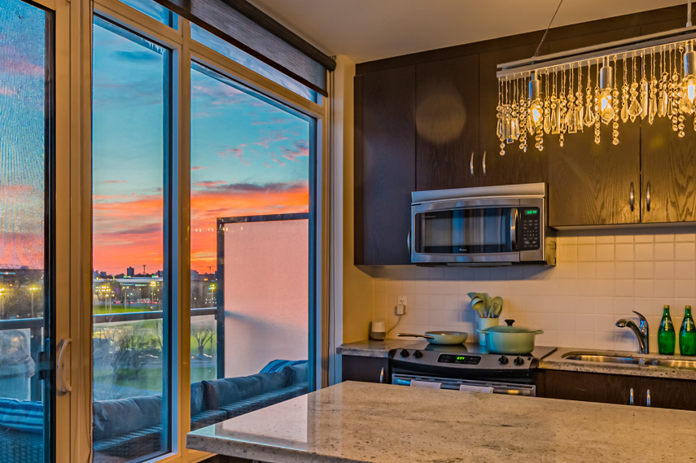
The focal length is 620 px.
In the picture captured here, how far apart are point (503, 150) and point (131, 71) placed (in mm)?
1951

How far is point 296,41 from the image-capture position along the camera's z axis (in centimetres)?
361

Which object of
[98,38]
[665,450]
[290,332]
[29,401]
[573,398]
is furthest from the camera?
[290,332]

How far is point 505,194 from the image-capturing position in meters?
3.50

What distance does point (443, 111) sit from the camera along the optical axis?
3799 mm

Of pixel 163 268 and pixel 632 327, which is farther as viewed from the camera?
pixel 632 327

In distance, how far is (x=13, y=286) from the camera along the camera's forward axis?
2029 millimetres

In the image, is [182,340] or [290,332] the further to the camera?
[290,332]

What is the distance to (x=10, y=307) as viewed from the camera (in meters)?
2.02

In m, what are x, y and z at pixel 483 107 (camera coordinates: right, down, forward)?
(0.79, -0.70, 3.67)

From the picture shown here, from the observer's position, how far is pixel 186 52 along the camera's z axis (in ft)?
9.24

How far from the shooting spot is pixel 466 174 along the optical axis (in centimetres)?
367

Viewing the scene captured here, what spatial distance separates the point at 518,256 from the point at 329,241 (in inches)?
46.2

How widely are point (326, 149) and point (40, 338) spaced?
2291mm

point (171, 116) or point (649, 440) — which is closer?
point (649, 440)

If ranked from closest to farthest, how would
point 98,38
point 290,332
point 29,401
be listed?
point 29,401
point 98,38
point 290,332

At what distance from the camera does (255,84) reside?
10.9 ft

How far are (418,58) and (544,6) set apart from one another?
87cm

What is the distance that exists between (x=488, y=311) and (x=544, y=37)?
1490 millimetres

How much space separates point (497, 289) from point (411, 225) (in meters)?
0.67

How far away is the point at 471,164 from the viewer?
3655 mm

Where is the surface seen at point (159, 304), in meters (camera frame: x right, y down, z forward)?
(-0.79, 0.32, 2.64)

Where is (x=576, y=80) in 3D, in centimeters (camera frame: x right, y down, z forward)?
(101, -65, 280)
